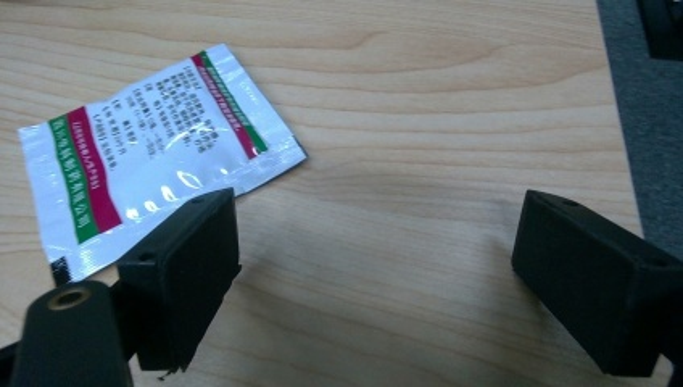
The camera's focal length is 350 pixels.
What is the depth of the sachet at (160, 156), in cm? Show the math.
Physical size ≈ 8.4 cm
Edge pixels: (36, 210), (273, 108)
Apparent size = √((273 - 36)² + (210 - 108)²) = 258 px
Distance = focal length × physical size / apparent size = 350 × 8.4 / 258 = 11.4 cm
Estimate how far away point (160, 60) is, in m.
0.153
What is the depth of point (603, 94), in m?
0.130
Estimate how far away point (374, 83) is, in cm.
13.9
